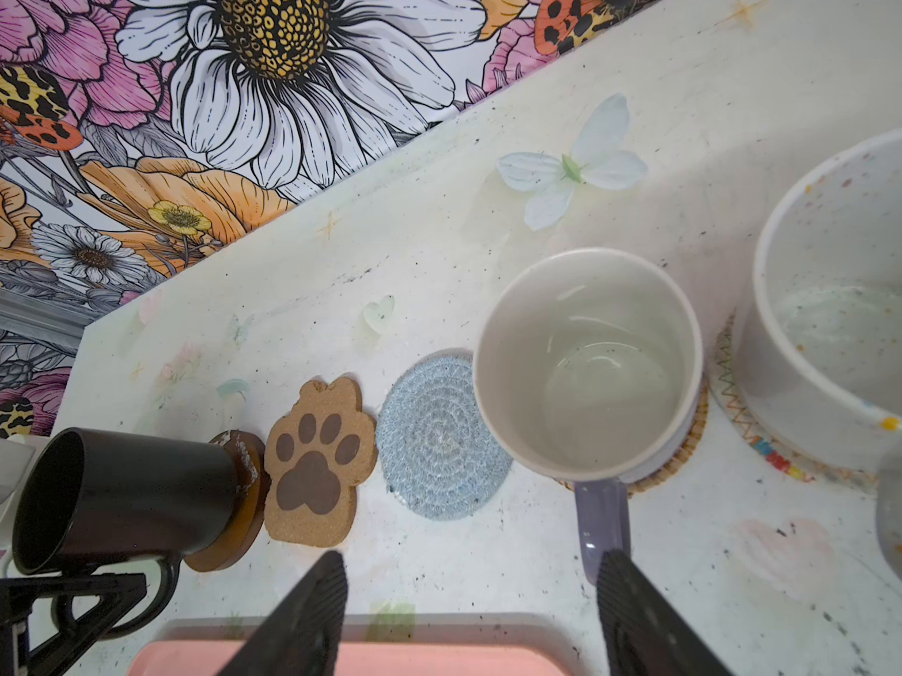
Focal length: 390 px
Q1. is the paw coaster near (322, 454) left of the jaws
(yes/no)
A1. yes

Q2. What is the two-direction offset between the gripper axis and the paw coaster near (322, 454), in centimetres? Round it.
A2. left: 12 centimetres, down: 12 centimetres

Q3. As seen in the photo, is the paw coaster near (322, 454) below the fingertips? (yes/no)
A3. no

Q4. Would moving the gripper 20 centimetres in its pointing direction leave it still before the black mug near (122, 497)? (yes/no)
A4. no

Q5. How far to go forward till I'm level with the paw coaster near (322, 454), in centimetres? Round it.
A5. 17 centimetres

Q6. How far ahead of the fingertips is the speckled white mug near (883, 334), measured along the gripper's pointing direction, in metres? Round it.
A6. 0.09 metres

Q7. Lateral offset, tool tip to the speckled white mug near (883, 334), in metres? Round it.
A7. right: 0.18 metres

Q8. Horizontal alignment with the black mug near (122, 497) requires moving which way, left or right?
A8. left

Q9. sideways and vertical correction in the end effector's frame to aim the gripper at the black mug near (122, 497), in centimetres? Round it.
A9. left: 22 centimetres, down: 10 centimetres

